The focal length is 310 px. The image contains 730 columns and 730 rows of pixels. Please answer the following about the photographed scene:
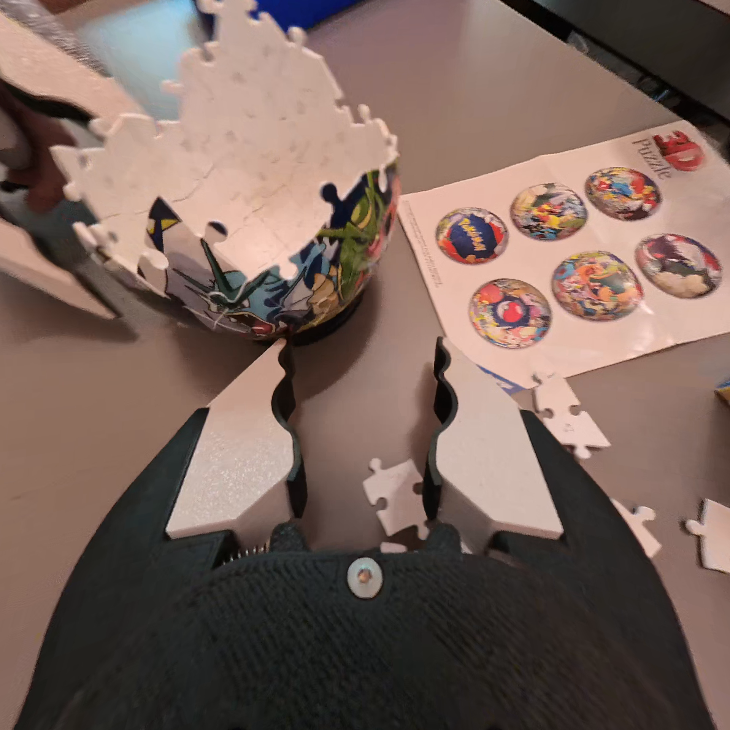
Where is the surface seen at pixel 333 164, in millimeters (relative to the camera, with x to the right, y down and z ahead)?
(-16, -102, 156)

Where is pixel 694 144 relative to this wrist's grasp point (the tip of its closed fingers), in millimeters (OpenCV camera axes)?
(220, -133, 52)

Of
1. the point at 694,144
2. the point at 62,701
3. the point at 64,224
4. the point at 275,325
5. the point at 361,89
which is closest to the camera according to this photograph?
the point at 62,701

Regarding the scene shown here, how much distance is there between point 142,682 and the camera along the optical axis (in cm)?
4.0

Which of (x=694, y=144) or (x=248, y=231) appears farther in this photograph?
(x=694, y=144)

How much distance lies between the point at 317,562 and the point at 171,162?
0.617 ft

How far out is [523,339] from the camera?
170mm

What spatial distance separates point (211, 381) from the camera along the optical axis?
0.178m

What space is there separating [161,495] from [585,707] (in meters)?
0.078

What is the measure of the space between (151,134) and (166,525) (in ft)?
0.570

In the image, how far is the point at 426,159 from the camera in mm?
221

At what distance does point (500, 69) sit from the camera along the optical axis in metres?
0.247

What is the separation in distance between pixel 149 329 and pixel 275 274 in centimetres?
14.1

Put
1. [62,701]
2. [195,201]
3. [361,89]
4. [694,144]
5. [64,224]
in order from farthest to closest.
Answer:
[361,89] → [64,224] → [694,144] → [195,201] → [62,701]

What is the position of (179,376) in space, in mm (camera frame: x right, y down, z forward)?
(-109, 7, 180)

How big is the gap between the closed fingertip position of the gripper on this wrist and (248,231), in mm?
95

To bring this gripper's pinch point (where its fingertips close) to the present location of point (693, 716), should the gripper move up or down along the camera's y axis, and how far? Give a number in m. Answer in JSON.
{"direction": "down", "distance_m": 0.061}

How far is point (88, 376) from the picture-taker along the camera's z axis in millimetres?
185

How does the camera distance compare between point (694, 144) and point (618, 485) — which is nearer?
point (618, 485)

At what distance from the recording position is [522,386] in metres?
0.162

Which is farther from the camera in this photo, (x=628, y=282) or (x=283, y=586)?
(x=628, y=282)

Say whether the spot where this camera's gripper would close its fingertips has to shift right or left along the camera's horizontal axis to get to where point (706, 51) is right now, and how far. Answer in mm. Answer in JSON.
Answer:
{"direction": "right", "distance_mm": 259}

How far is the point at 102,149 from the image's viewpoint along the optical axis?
134mm

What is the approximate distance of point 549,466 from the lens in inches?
2.88

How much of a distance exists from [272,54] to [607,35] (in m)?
0.294

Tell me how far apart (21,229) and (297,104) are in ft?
0.473

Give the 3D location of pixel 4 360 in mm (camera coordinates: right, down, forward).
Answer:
(-227, -3, 193)
